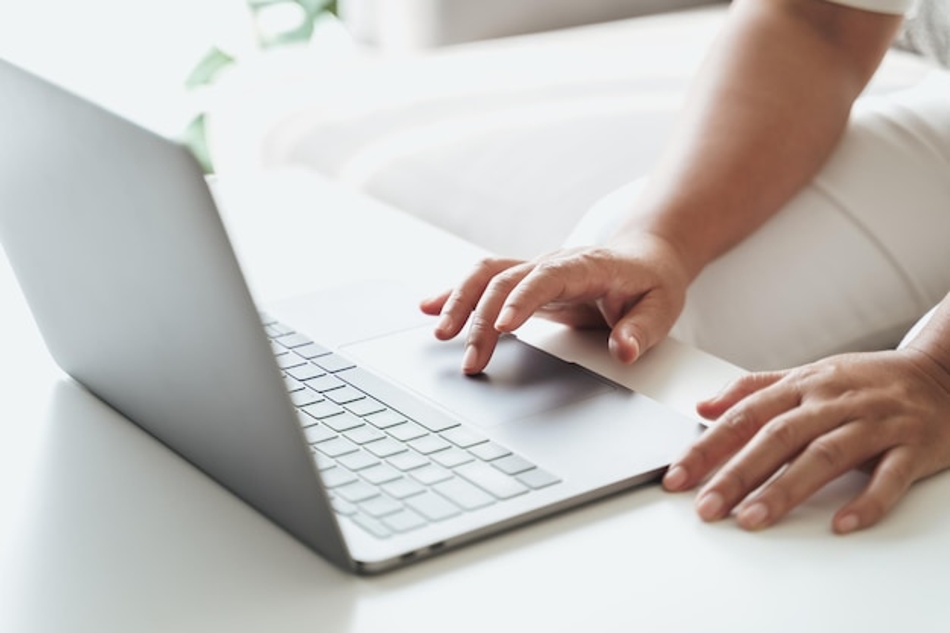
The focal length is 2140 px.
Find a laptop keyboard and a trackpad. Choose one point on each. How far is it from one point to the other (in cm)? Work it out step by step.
Laptop keyboard: pixel (390, 444), depth ~ 129.7 cm
Trackpad: pixel (484, 392), depth ~ 138.4 cm
Gap across the image ~ 6.4 cm
Depth gap = 138.4 - 129.7 = 8.7 cm
Straight-line distance = sqrt(gap across the image**2 + depth gap**2) = sqrt(6.4**2 + 8.7**2) = 10.8 cm
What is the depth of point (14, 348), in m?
1.521
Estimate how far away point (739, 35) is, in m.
1.822
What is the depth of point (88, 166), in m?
1.196
